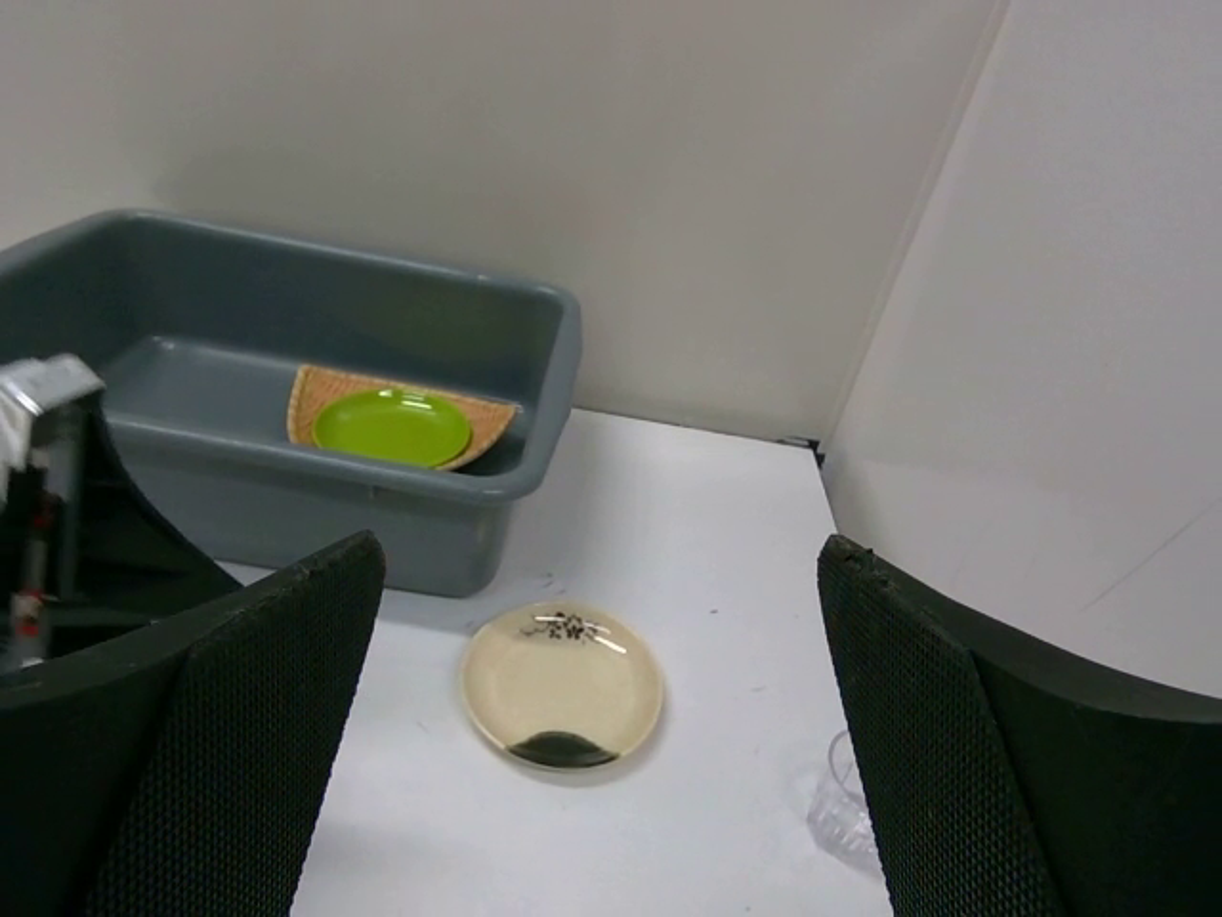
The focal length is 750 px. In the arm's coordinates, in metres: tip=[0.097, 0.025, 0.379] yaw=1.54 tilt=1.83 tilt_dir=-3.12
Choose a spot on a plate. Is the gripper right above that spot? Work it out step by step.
Plate: pixel (562, 686)
Spot straight below the gripper: below the image
Gap right in the image ≈ 0.013 m
Gap up in the image ≈ 0.250 m
Image right, in the arm's axes = (cos(yaw), sin(yaw)) = (cos(1.54), sin(1.54)) = (0.031, 1.000)
Image up, in the arm's axes = (-sin(yaw), cos(yaw)) = (-1.000, 0.031)
Move = gap right * image right + gap up * image up = 0.013 * (0.031, 1.000) + 0.250 * (-1.000, 0.031) = (-0.250, 0.021) m
Target = tip + move = (0.097, 0.025) + (-0.250, 0.021) = (-0.153, 0.046) m
Length of the move = sqrt((-0.250)^2 + 0.021^2) = 0.251 m
Lined up (within 0.02 m)? 0.251 >= 0.02, so no
